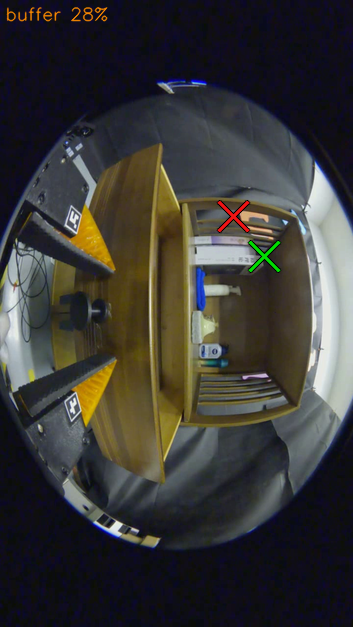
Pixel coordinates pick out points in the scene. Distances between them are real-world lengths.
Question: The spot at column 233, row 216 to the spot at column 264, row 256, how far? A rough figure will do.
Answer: About 0.57 metres.

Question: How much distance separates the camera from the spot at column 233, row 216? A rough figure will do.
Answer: About 0.91 metres.

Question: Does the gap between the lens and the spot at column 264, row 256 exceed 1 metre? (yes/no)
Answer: No.

